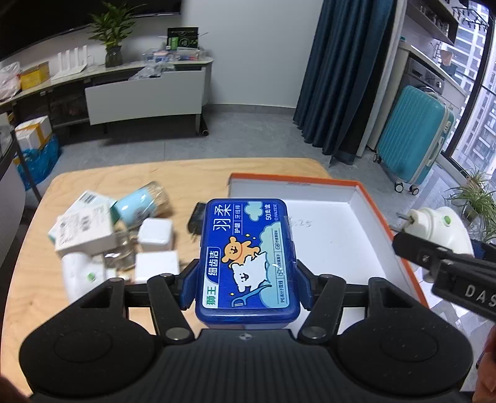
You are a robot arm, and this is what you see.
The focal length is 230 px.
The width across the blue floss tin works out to six centimetres.
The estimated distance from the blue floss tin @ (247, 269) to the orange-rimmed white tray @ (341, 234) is twenty-seven centimetres.
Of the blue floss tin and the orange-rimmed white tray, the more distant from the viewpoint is the orange-rimmed white tray.
